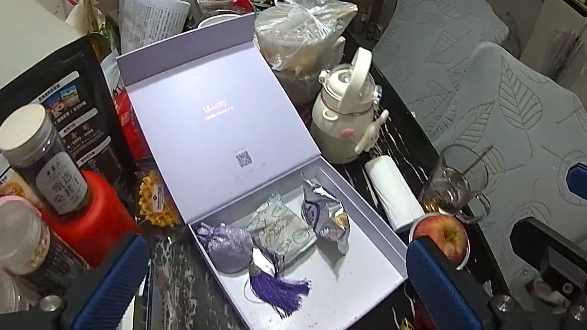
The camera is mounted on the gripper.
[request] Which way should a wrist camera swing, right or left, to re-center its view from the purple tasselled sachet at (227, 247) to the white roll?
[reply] Right.
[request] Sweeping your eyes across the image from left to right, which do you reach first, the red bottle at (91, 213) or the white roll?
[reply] The red bottle.
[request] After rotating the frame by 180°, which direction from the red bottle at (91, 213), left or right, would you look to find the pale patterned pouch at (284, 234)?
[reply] Left.
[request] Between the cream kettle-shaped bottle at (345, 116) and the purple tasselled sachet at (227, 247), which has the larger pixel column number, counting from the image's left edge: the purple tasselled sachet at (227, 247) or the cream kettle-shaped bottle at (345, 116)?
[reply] The cream kettle-shaped bottle.
